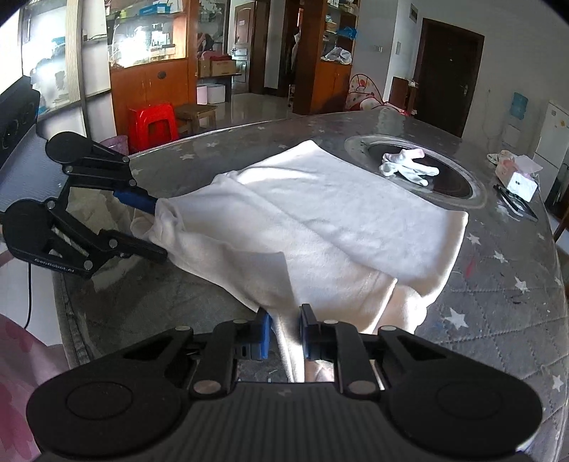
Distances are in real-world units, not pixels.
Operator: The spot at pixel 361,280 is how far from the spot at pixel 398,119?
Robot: 839 millimetres.
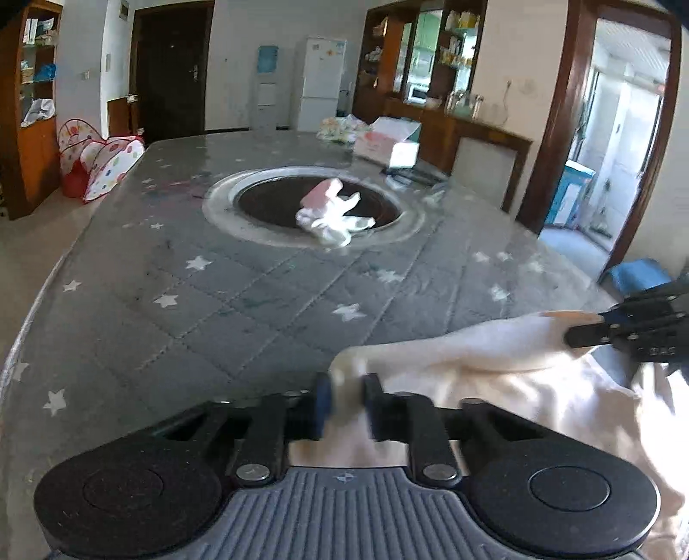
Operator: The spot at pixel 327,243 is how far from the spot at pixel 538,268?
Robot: 272 millimetres.
